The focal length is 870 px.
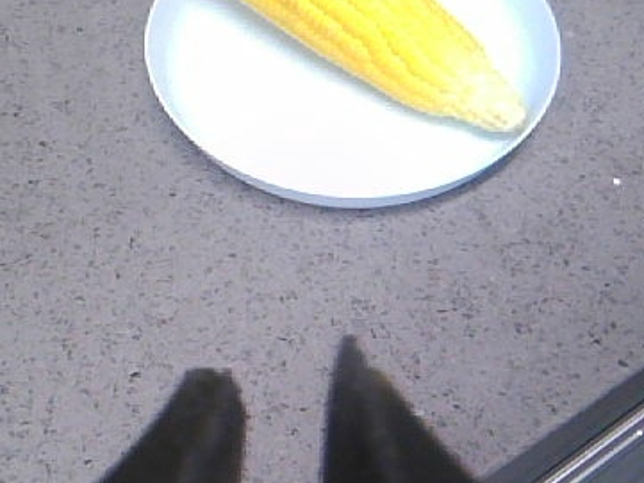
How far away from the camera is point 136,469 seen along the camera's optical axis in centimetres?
9.2

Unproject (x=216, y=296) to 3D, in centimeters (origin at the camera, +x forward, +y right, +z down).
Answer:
(33.5, -4.0, 2.1)

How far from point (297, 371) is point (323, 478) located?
0.651 ft

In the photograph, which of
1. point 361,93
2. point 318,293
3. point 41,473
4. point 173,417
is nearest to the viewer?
point 173,417

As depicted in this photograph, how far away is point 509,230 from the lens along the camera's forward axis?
356 millimetres

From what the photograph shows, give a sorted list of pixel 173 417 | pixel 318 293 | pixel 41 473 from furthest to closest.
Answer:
pixel 318 293, pixel 41 473, pixel 173 417

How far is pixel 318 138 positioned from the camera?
37.5 centimetres

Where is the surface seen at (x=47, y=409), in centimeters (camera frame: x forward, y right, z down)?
(30.7, -9.7, 5.9)

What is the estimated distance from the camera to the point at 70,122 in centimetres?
38.3

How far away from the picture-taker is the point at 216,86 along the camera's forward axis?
0.389 metres

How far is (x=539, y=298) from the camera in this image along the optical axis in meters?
0.339

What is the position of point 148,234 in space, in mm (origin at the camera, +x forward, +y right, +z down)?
(350, -70, -3)

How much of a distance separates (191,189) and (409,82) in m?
0.101

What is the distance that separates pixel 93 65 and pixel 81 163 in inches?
2.32

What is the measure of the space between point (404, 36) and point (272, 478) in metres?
0.182

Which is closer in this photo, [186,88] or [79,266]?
[79,266]

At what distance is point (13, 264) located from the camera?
340 mm

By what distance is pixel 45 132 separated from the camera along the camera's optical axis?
0.378 m

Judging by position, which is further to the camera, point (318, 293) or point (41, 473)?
point (318, 293)

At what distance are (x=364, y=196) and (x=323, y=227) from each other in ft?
0.077

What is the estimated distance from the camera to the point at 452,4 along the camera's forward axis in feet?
1.386

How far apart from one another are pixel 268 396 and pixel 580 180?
0.162 m

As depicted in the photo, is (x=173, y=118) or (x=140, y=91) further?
(x=140, y=91)
